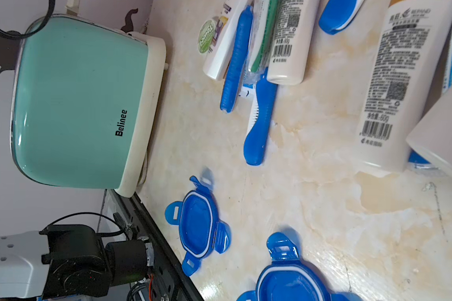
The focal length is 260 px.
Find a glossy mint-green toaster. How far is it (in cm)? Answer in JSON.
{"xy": [87, 70], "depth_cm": 38.9}
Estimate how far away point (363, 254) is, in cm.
20.0
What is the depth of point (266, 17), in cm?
24.0
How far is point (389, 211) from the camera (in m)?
0.189
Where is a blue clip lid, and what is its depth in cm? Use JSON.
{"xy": [203, 231], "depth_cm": 35.2}
